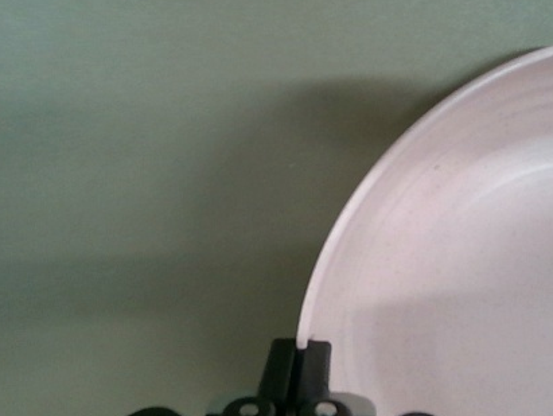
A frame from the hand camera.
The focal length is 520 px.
Input: how far away is the spot at pixel (x=384, y=292) from the camera in this shot
Measure in centimetres.
Output: 18.3 cm.
Input: How far does the pink plate at (x=544, y=283) lie from the point of view of this shot (centimetres)?
Output: 18.6 cm.
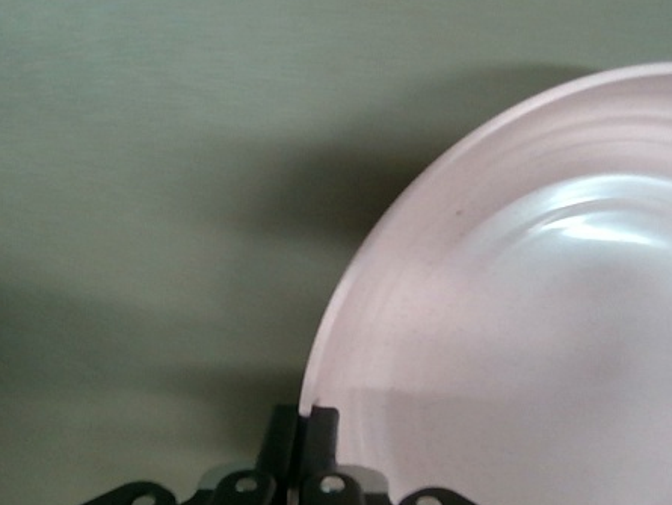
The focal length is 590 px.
Input: how far away is the pink plate at (x=577, y=356) from the camera in this shot
Measure in centimetres.
Output: 18.9 cm.
Input: How far does the spot at pixel (x=53, y=183) lie from the point of view of this shot (centimetres)?
Output: 18.2 cm.
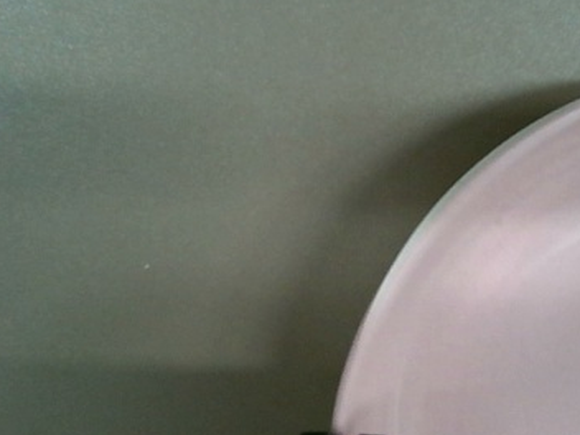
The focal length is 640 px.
Input: how far away is the spot at pixel (x=238, y=2) from the camera in this shot
Measure in centimetres.
Output: 17.4 cm.
Input: How far does the spot at pixel (x=20, y=63) lie from the point of view of this shot (centimetres)?
Output: 18.1 cm.
